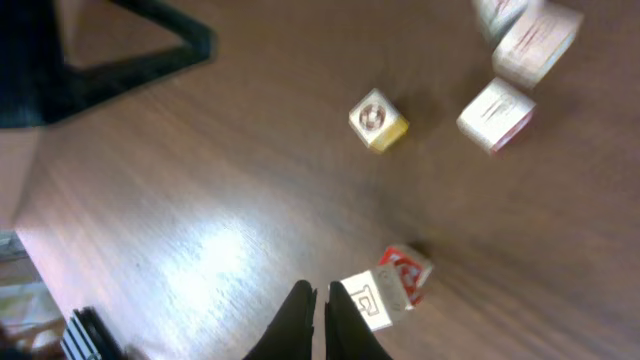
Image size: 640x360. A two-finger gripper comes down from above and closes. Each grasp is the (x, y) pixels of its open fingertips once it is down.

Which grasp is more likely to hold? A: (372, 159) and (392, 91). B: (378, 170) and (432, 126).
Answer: A

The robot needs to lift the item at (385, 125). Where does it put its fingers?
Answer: [[359, 146], [408, 101]]

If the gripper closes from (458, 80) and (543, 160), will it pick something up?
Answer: Yes

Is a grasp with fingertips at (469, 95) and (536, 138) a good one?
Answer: Yes

